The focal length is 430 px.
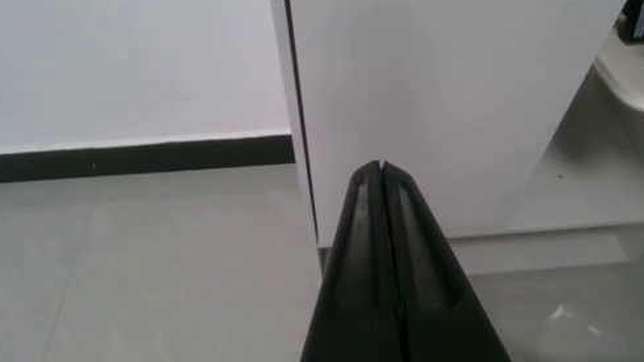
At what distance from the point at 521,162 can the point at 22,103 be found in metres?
0.76

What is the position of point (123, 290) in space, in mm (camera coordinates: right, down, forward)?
(-327, 182, 710)

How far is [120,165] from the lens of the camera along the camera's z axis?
801mm

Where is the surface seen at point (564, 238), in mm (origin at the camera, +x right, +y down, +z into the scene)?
(410, 97, 690)

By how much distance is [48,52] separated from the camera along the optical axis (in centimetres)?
64.7

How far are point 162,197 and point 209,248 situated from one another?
145 millimetres

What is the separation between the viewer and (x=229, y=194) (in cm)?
80.5

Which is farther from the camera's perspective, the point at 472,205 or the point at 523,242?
the point at 523,242

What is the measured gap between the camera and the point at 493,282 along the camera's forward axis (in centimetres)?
69.8

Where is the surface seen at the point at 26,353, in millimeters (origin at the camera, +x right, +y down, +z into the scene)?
(-452, 265, 661)

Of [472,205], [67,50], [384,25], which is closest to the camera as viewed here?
[384,25]

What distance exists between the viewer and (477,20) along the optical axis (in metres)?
0.33

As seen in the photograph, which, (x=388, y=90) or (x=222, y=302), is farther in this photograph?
(x=222, y=302)

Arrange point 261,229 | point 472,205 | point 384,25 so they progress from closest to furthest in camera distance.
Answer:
point 384,25, point 472,205, point 261,229

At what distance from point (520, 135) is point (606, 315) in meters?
0.43

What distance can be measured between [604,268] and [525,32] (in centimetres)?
55.9

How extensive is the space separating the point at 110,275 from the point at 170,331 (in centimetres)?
15.2

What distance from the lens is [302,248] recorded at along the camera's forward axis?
0.74 metres

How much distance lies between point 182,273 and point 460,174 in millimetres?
490

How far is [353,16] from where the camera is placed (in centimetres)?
32.3

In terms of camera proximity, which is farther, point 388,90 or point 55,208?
point 55,208

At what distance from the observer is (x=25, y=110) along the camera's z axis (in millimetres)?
719

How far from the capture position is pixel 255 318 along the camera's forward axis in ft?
2.22
